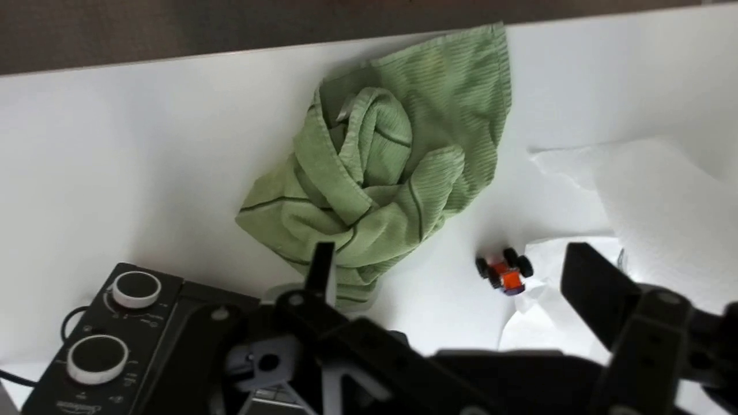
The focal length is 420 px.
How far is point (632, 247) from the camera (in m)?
0.495
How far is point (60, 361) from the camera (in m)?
0.350
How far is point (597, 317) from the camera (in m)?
0.136
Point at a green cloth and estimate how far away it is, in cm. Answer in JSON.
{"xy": [369, 173], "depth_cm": 46.6}
